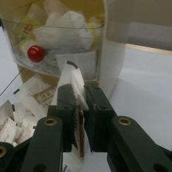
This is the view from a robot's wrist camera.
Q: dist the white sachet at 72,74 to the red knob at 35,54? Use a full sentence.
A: As the crow flies, the white sachet at 72,74 to the red knob at 35,54 is 2.1 inches.
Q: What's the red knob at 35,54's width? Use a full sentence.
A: Side to side, the width of the red knob at 35,54 is about 0.7 inches.
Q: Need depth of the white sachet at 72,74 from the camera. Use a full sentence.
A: The z-distance from the camera to the white sachet at 72,74 is 4.6 inches.
